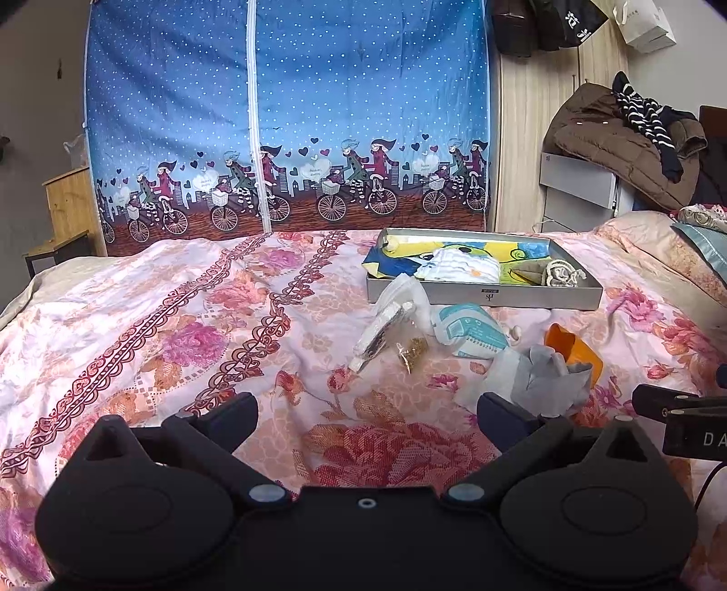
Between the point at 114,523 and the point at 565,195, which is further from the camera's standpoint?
the point at 565,195

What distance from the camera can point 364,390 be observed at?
31.5 centimetres

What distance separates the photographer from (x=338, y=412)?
0.29 metres

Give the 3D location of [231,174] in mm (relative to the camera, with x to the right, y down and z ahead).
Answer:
(-469, -476, 1037)

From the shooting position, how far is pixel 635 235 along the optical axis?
699 millimetres

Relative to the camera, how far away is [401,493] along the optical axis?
0.204ft

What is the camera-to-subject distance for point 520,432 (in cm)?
9.8

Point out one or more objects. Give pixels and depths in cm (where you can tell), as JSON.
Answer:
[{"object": "white folded cloth", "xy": [464, 269], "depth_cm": 49.8}, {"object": "blue fabric wardrobe", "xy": [286, 114], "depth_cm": 96.0}, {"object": "grey cloth", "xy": [541, 380]}, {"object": "shallow grey tray", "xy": [491, 297], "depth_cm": 44.9}, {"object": "white-teal packet", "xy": [473, 332], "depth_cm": 34.6}, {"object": "wooden shelf", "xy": [68, 205]}]

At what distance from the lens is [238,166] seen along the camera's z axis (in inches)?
40.35

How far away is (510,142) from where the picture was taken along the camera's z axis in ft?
3.65

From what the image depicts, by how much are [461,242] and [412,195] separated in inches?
22.65

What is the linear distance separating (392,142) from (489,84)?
0.47m

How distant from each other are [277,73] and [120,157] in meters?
0.70

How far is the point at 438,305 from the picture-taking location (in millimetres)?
460

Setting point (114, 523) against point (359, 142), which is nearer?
point (114, 523)

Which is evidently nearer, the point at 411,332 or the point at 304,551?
the point at 304,551

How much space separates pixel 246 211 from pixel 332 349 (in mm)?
926

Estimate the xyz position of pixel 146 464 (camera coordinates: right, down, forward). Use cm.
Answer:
(-5.0, 3.4, 5.9)
